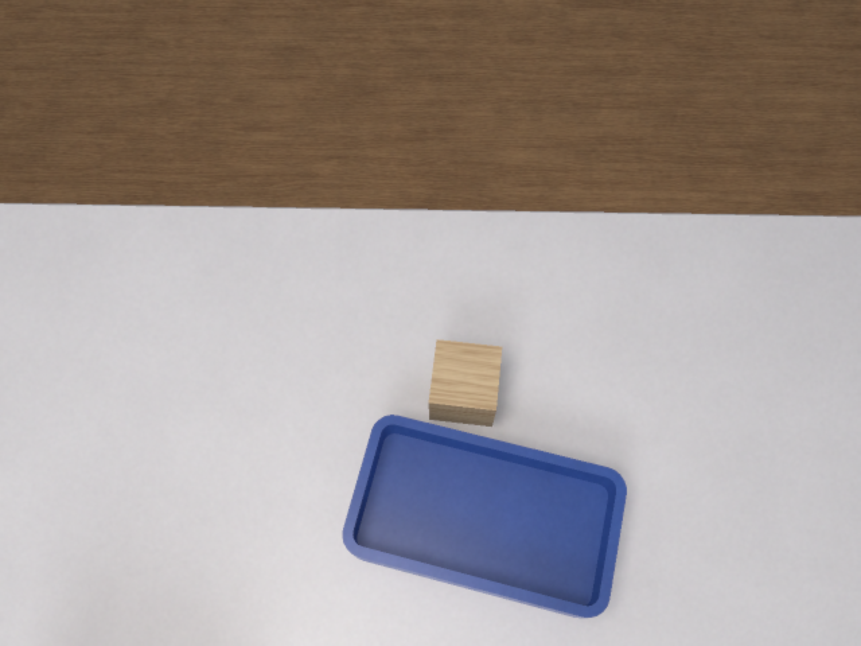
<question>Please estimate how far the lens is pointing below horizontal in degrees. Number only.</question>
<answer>68</answer>
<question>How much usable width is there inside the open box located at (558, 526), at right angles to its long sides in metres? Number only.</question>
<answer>0.065</answer>
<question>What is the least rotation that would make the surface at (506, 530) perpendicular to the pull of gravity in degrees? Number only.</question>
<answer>0</answer>
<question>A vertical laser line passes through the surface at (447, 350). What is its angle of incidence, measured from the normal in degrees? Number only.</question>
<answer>0</answer>
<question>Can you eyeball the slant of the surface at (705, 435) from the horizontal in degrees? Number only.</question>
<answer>0</answer>
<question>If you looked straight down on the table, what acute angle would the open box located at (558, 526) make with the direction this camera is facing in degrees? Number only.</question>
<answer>74</answer>
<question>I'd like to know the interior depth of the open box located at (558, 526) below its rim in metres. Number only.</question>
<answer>0.021</answer>
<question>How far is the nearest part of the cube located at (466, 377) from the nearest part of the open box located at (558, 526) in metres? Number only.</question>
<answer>0.008</answer>
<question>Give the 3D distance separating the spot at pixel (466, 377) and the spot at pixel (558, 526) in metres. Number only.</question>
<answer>0.095</answer>
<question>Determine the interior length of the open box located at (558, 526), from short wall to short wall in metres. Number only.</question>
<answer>0.128</answer>
